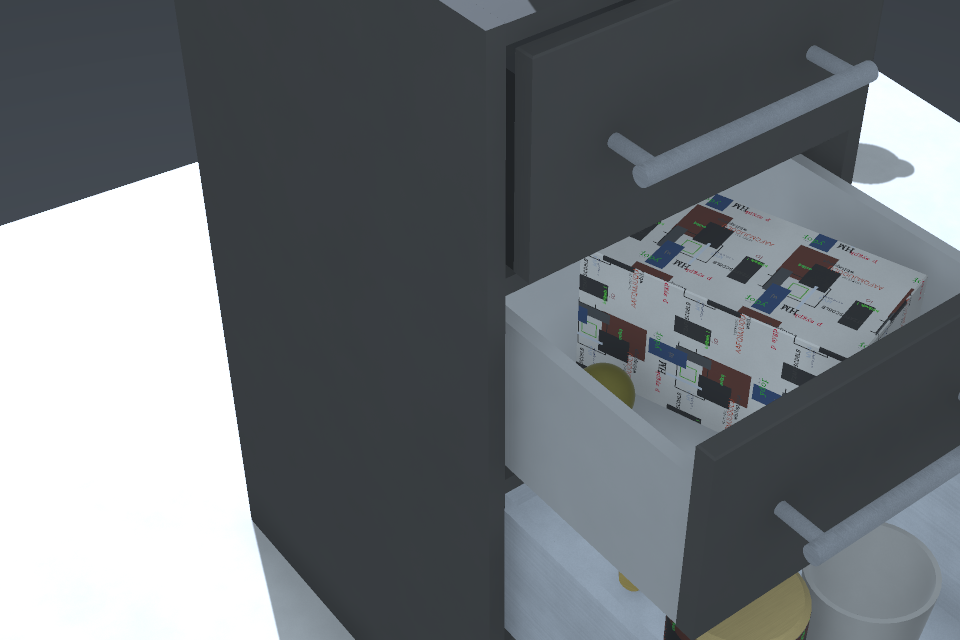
The box at (734, 308) sits 81 centimeters from the camera.
From the lens, point (310, 262) is about 91 centimeters away.
From where the picture was taken, point (245, 416) is about 112 centimeters away.
Point (190, 273) is at a depth of 144 centimeters.
Measured from the camera, point (346, 623) is 112 centimeters away.
Between point (312, 470) and point (862, 81), the object deeper in the scene is point (312, 470).
